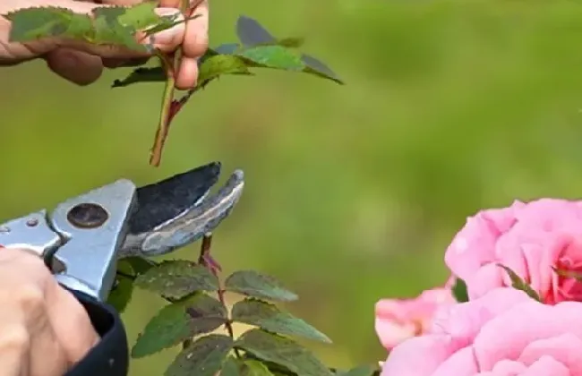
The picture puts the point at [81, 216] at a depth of 0.471 m.
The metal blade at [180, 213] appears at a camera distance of 0.477 m.
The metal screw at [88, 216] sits 0.471 m from the camera.
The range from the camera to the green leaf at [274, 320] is 0.444 m.
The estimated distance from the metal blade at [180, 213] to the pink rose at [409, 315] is 0.085 m.
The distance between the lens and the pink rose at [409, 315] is 0.480 m.
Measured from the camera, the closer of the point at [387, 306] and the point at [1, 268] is the point at [1, 268].
